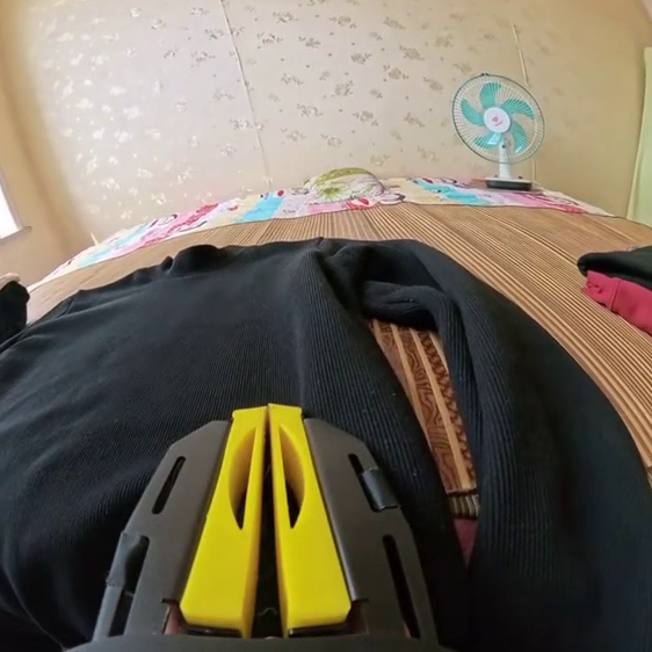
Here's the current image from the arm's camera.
<question>What depth would a depth sensor at the camera report for the spot at (103, 196)? Report lengths in meters. A rough figure will do. Reply in plain English.</question>
<answer>It's roughly 1.8 metres from the lens.</answer>
<question>Depth estimate for the spot at (386, 175), please. Report lengths in meters. A rough figure will do. Reply in plain English.</question>
<answer>About 1.9 metres from the camera.</answer>
<question>I'd like the distance from the camera to the spot at (275, 194). Report lengths in meters. A rough figure will do. Reply in plain English.</question>
<answer>That's 1.8 metres.</answer>
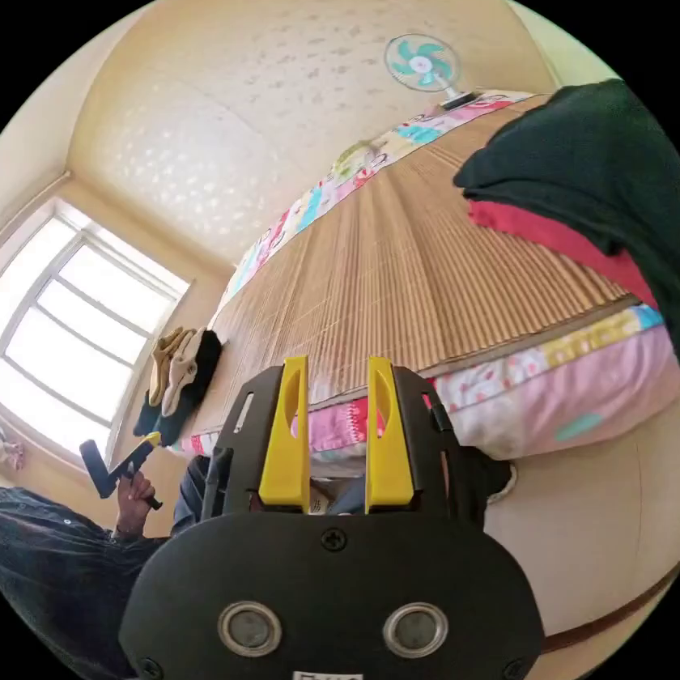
<question>What depth would a depth sensor at the camera report for the spot at (355, 210)? Report lengths in meters. A rough figure will do. Reply in plain English.</question>
<answer>It's roughly 0.8 metres from the lens.</answer>
<question>Depth estimate for the spot at (286, 252), please. Report lengths in meters. A rough figure will do. Reply in plain English.</question>
<answer>About 1.1 metres from the camera.</answer>
<question>I'd like the distance from the camera to the spot at (359, 166). Report lengths in meters. A rough figure will do. Reply in plain English.</question>
<answer>That's 1.2 metres.</answer>
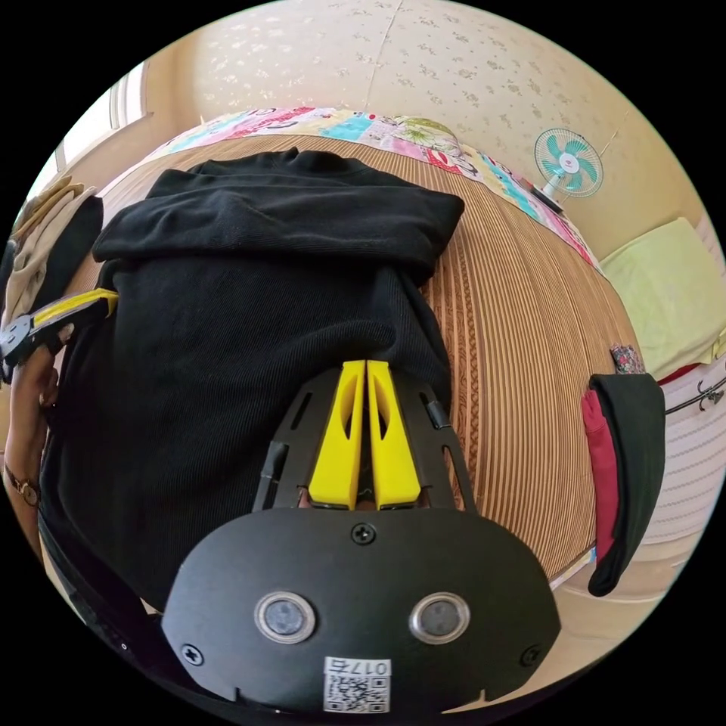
<question>What depth would a depth sensor at the camera report for the spot at (482, 239)? Report lengths in meters. A rough figure will do. Reply in plain English.</question>
<answer>It's roughly 0.3 metres from the lens.</answer>
<question>Depth estimate for the spot at (513, 388), please. Report lengths in meters. A rough figure will do. Reply in plain English.</question>
<answer>About 0.2 metres from the camera.</answer>
<question>I'd like the distance from the camera to the spot at (440, 185). Report lengths in meters. A rough figure will do. Reply in plain English.</question>
<answer>That's 0.4 metres.</answer>
